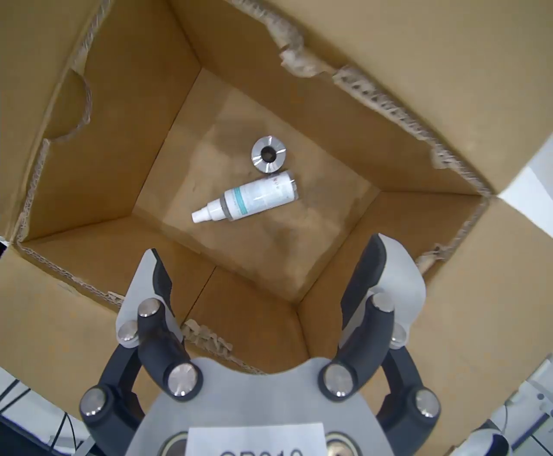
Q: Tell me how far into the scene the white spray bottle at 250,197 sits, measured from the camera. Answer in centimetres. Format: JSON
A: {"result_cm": 26.3}
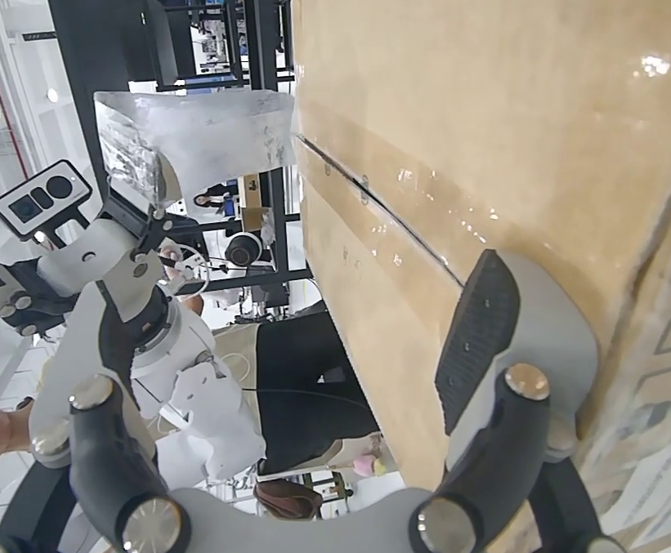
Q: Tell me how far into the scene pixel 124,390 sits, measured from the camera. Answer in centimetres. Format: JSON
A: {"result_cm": 8.1}
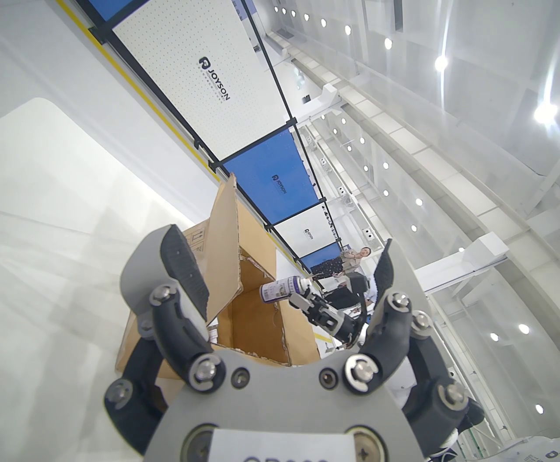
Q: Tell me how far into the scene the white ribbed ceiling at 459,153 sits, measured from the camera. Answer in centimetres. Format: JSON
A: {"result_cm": 442.3}
